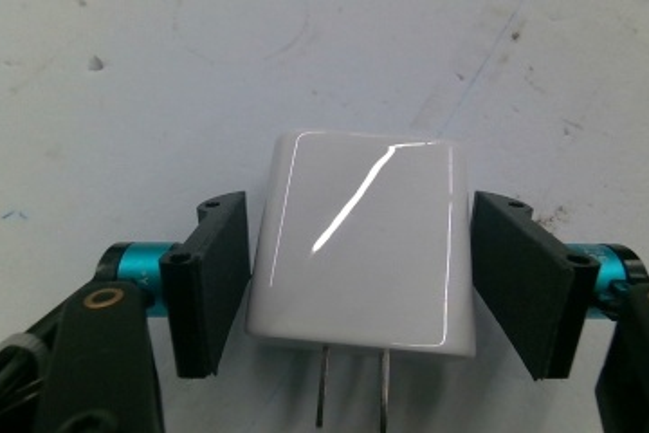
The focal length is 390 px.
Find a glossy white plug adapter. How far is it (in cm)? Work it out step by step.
Pixel: (363, 284)
Endpoints: (260, 234), (469, 249)
Size in the image = √((469 - 260)² + (249 - 234)²) = 210 px
Physical size ≈ 4.2 cm
Distance = focal length · physical size / size in the image = 390 · 4.2 / 210 = 7.8 cm
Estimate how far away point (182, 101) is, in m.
0.13
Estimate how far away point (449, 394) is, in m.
0.10
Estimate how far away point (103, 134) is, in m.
0.13
